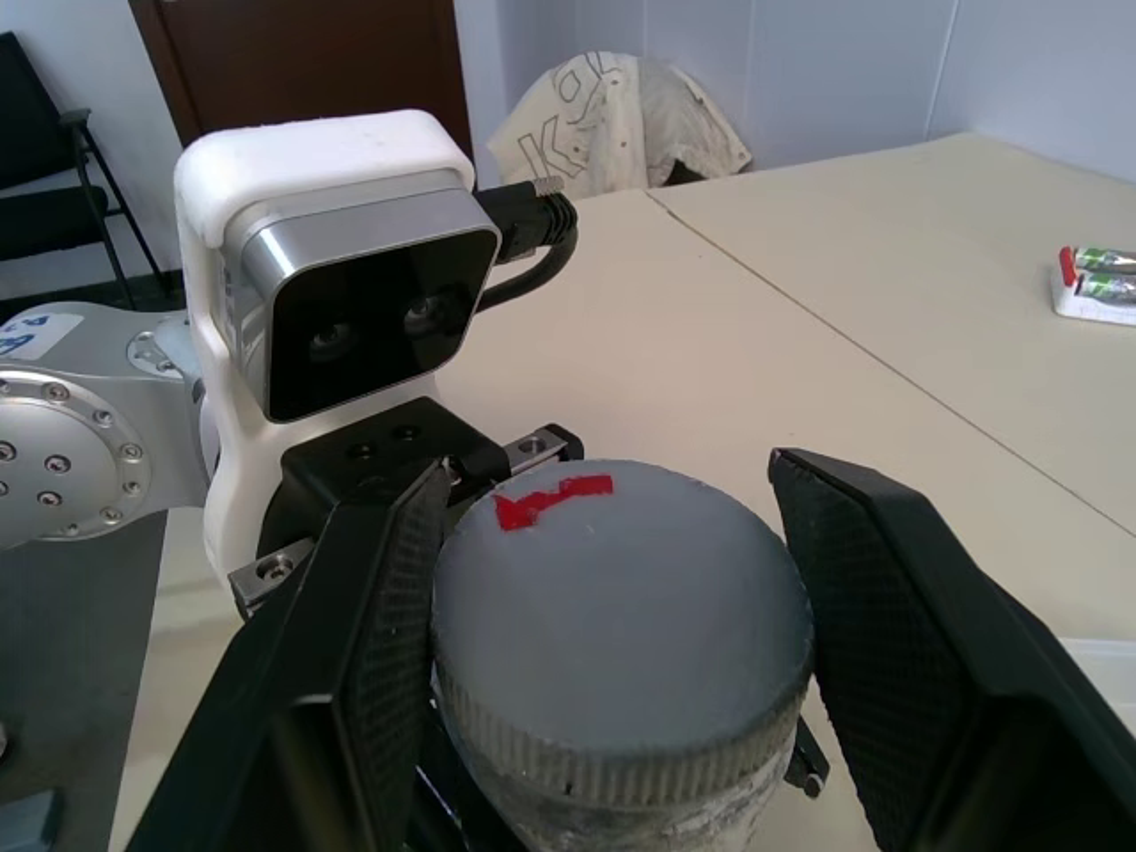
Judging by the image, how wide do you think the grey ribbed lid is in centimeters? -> about 4.4 cm
